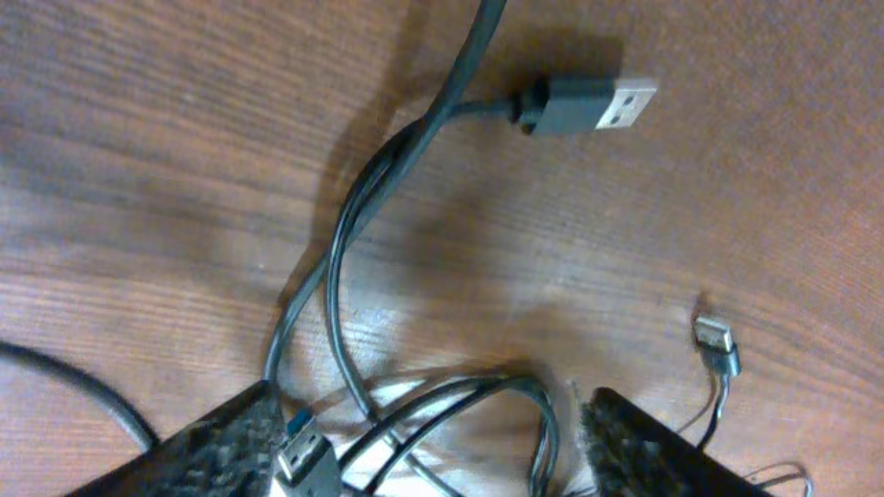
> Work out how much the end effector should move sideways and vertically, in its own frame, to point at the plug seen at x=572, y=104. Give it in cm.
3.0 centimeters to the right and 5.7 centimeters up
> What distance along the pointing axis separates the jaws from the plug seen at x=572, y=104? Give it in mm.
about 35 millimeters
